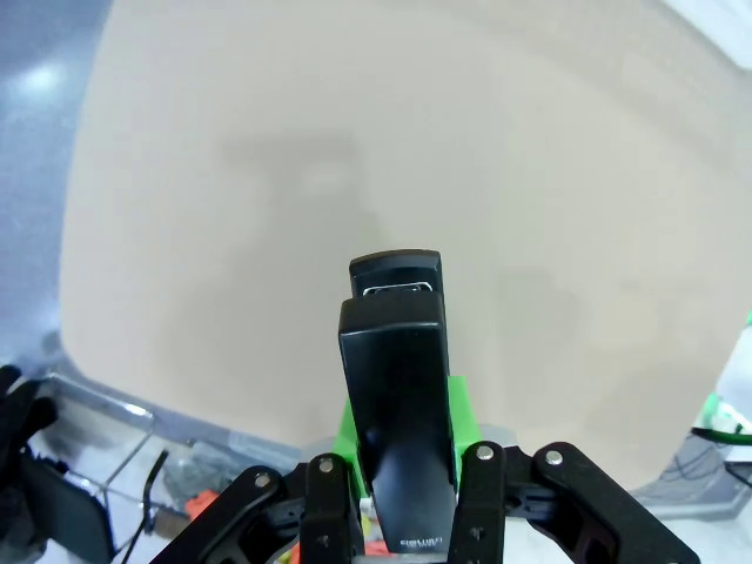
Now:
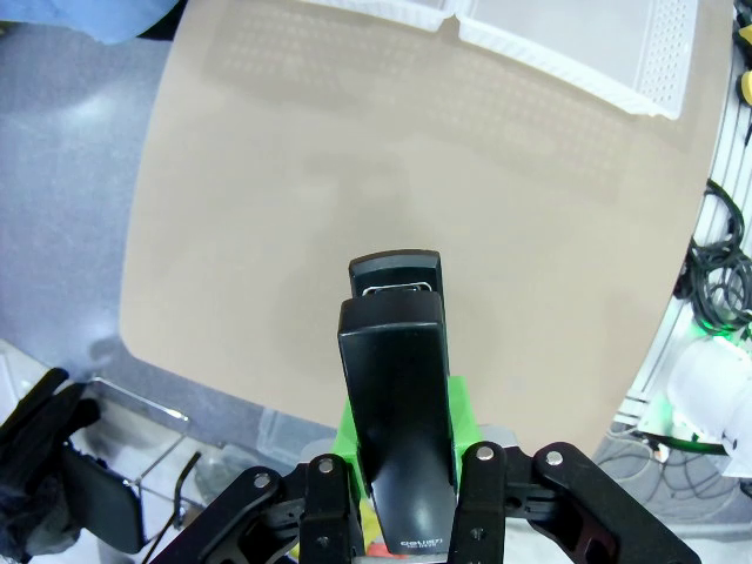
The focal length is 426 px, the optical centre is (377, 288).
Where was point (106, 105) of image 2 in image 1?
[58, 68]
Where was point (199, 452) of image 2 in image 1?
[166, 451]
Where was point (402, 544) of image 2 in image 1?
moved
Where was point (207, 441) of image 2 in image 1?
[174, 438]
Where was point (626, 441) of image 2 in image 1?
hidden
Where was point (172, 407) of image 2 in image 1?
[134, 402]
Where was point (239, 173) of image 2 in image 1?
[239, 95]
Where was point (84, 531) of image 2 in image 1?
[50, 543]
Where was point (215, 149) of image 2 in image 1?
[203, 61]
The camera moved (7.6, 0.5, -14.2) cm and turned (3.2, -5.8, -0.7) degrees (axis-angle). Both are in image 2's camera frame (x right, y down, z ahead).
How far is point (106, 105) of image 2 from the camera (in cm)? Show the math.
Match in image 1: (58, 68)
Lens distortion: too large to triangulate
Estimated depth ≈ 124.9 cm
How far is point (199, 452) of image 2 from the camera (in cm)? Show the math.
Match in image 1: (166, 451)
Lens distortion: too large to triangulate
Estimated depth ≈ 156.3 cm
